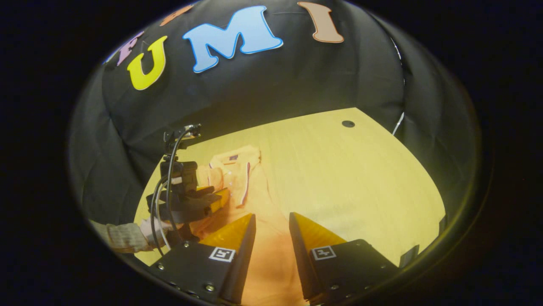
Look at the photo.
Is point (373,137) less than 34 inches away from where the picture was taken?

yes

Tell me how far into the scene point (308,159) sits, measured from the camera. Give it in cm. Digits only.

38.5

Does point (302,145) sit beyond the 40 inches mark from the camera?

no

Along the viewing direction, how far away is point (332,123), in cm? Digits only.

50.5

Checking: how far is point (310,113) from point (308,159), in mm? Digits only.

316

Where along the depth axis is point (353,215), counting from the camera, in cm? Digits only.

22.1

